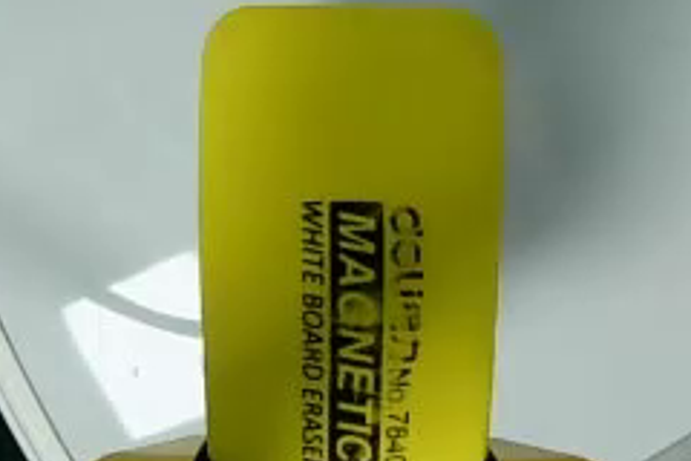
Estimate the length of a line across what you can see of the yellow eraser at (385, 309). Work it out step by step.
True size ≈ 4.3 cm
Edge pixels: (202, 306), (492, 311)
Size in the image = sqrt((492 - 202)^2 + (311 - 306)^2) = 290 px
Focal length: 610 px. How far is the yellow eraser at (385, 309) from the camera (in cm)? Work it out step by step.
Depth = focal length * true size / size in the image = 610 * 4.3 / 290 = 9.0 cm
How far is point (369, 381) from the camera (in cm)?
8.6
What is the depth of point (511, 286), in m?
0.187
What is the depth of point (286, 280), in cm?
8.6
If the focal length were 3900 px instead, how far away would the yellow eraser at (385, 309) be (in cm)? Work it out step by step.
Depth = focal length * true size / size in the image = 3900 * 4.3 / 290 = 57.8 cm
